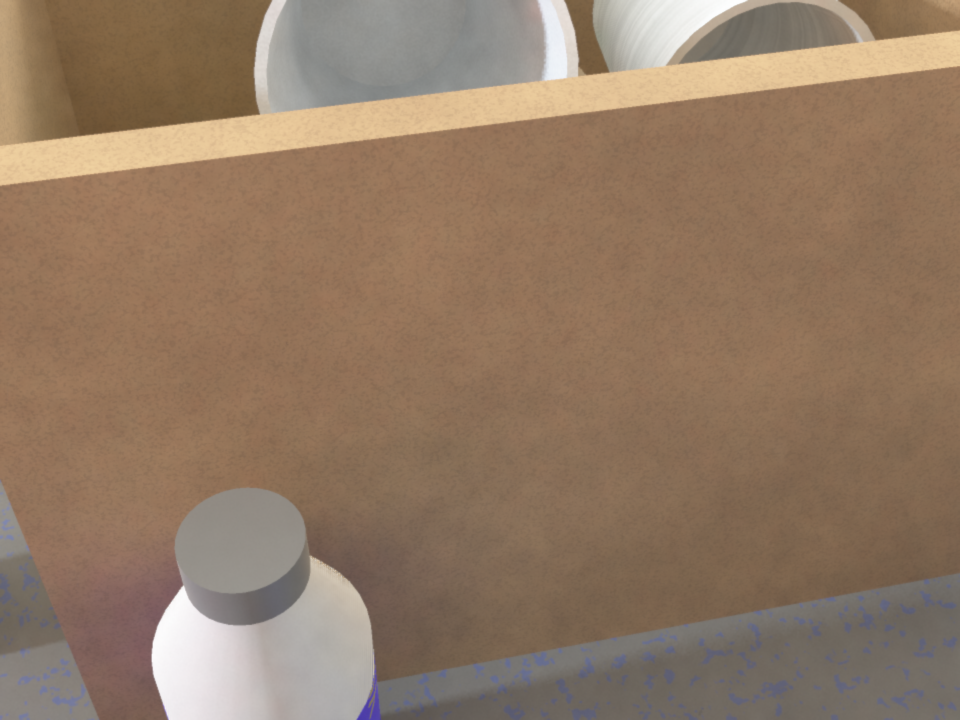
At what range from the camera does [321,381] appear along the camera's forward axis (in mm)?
329

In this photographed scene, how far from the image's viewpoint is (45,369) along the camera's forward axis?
307mm

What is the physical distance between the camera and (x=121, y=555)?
36.1 cm

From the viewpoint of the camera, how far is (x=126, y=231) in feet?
0.930

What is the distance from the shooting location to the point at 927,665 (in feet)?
1.447

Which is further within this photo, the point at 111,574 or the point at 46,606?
the point at 46,606

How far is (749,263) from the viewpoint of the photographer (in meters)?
0.332

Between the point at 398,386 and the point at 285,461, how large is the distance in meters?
0.039

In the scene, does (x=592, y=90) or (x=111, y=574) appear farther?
(x=111, y=574)

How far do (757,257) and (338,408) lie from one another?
11.4 cm

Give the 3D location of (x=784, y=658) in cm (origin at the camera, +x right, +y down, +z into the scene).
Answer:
(10.3, 10.1, 44.3)

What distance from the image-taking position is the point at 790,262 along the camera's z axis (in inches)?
13.17

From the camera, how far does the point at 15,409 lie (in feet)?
1.029

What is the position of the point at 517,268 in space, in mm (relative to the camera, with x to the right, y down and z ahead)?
(9, -22, 316)

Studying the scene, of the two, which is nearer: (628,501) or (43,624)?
(628,501)

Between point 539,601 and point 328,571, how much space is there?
0.110m

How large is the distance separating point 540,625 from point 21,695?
17.3 cm

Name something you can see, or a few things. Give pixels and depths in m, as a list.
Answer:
- bottle (261, 621): 0.300 m
